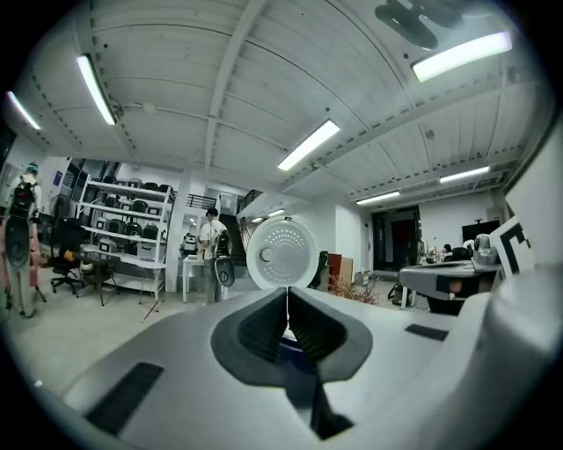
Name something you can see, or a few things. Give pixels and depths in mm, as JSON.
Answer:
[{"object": "round perforated plate", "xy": [282, 254], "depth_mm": 435}]

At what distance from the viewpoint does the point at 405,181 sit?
8.469ft

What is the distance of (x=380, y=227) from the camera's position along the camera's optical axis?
4576 millimetres

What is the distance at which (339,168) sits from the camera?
8.881 ft

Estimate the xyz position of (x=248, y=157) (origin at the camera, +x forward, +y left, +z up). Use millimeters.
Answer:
(2559, 766, 1381)

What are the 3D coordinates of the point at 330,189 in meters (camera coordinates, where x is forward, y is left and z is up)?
(3.745, -1.330, 1.014)

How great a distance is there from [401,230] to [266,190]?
5012 mm

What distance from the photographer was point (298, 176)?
3.05 m

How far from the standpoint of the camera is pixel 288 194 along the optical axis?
3.90 metres

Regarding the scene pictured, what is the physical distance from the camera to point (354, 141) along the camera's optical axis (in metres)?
1.82

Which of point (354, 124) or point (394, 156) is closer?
point (354, 124)

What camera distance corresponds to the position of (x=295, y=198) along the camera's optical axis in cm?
405.6

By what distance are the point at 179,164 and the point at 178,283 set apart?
8.507 ft

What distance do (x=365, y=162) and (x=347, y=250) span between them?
2.46 m

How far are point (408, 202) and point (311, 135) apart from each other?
4129mm

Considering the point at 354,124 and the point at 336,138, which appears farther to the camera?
the point at 336,138

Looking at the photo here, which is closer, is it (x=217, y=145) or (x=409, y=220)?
(x=217, y=145)

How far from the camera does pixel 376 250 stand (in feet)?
14.63
